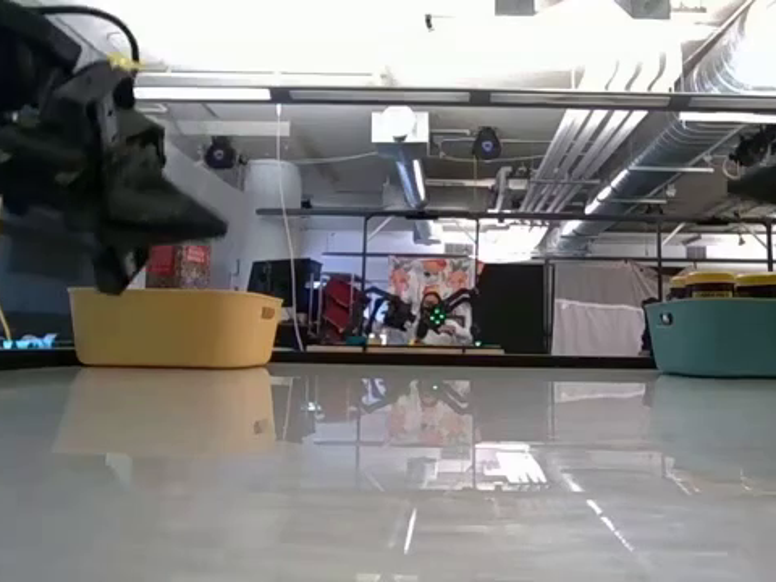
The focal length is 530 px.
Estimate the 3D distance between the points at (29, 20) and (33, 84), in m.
0.043
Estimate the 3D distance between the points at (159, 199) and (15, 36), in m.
0.143
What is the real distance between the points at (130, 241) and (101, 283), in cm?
6.0
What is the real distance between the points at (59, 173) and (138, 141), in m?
0.079
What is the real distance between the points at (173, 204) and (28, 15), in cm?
16.0
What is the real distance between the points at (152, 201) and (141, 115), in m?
0.098
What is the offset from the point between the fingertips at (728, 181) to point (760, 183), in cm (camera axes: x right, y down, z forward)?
1.6, 0.4, -1.6
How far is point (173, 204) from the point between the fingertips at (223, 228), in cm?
3.8
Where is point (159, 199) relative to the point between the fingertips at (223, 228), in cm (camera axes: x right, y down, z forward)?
-3.8, -1.9, -2.1
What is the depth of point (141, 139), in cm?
42.6
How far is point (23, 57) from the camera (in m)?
0.372
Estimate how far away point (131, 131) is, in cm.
41.1
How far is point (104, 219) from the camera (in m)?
0.388
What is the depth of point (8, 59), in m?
0.366
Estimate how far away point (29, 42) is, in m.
0.373
